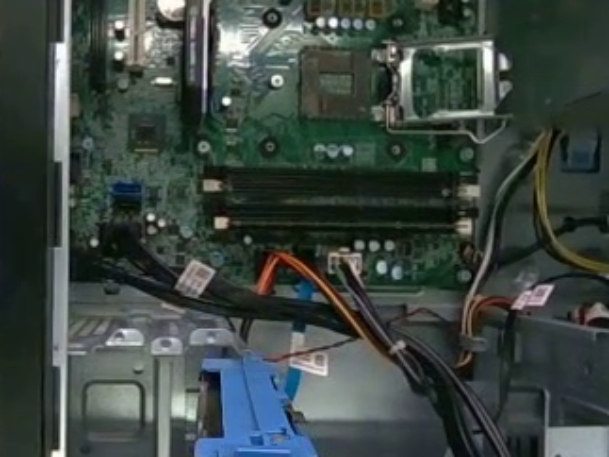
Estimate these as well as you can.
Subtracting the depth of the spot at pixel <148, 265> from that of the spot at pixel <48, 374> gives -101 millimeters.
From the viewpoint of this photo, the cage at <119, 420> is 430 millimeters away.
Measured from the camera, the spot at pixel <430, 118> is 447 millimeters away.
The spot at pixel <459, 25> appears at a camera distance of 463 millimeters.
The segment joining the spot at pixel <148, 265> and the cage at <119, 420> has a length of 119 millimeters.
